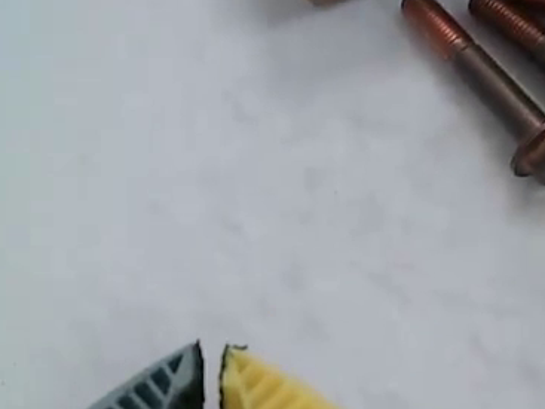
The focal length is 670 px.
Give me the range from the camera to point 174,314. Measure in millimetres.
Roughly 250 millimetres from the viewpoint.
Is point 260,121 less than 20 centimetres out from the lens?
No.
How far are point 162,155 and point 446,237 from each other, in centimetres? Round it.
My estimate is 13 centimetres.
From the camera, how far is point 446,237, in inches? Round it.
The camera is 8 inches from point 446,237.
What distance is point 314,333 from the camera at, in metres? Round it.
Estimated at 0.22 metres.
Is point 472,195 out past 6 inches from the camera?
Yes.
